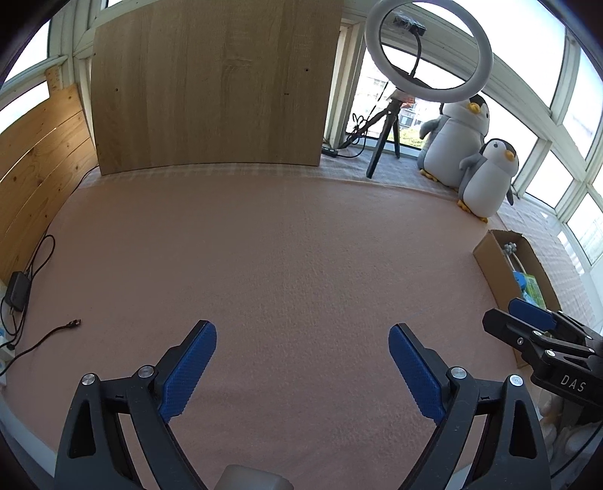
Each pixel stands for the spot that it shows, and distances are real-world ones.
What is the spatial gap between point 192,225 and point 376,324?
29.7cm

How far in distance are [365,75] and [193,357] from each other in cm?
64.7

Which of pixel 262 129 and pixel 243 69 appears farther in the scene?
pixel 262 129

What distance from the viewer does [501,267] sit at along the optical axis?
29.3cm

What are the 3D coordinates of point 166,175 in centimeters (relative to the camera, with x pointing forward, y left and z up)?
(40.5, 28.5, 17.1)

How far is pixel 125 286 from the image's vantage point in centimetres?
24.6

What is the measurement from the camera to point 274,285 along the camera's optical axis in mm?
283

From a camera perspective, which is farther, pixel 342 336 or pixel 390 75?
pixel 390 75

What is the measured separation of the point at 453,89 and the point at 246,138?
1.440ft

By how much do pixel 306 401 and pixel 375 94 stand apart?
65.0 cm

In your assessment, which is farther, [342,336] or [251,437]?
[342,336]

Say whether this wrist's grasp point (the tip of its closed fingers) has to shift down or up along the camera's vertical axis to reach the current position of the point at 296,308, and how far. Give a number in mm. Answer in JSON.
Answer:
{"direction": "down", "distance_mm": 25}

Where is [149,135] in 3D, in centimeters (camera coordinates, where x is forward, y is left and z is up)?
(36.9, 32.9, 26.3)

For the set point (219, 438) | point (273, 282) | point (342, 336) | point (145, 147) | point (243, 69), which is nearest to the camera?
point (219, 438)

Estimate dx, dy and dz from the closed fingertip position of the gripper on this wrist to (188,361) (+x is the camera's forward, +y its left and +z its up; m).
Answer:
(-0.052, 0.046, -0.007)

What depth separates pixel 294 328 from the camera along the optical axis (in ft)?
0.824

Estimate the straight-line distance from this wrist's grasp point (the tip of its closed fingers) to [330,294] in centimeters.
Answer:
15.8

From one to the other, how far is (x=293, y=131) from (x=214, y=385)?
447mm

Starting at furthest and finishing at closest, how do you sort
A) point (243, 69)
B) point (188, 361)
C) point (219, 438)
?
point (243, 69) → point (219, 438) → point (188, 361)

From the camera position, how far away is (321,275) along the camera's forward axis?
0.985 ft

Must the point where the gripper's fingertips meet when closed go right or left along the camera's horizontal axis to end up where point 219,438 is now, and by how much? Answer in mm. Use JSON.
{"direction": "left", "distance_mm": 80}

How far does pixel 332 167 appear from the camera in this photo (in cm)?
48.2

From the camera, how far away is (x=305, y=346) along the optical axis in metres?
0.239

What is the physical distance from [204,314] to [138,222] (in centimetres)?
21.6

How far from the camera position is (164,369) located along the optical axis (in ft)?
0.221

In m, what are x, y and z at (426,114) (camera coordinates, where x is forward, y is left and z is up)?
(0.507, -0.360, 0.415)

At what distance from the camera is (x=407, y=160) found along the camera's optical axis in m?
0.579
